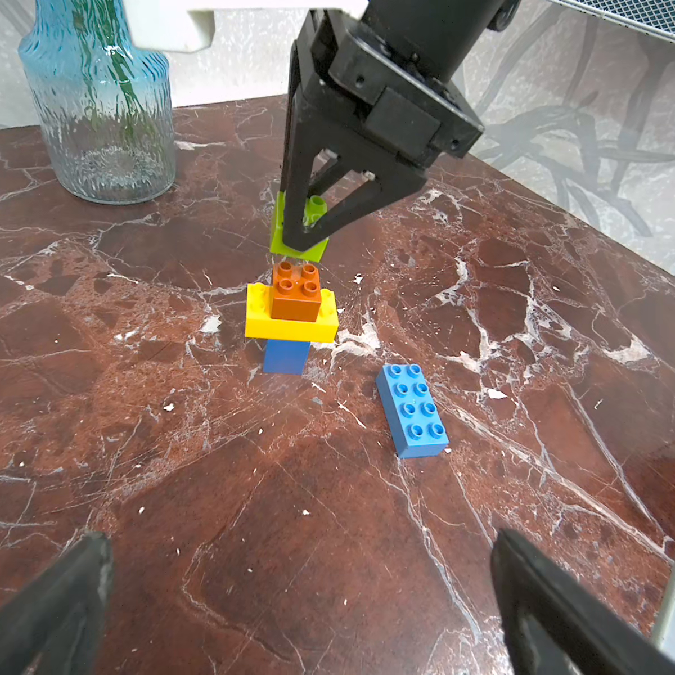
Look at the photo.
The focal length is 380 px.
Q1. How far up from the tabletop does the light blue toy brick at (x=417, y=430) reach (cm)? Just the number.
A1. 2.4

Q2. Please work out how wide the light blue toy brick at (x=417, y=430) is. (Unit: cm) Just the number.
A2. 3.6

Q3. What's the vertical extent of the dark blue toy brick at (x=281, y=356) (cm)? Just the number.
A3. 3.0

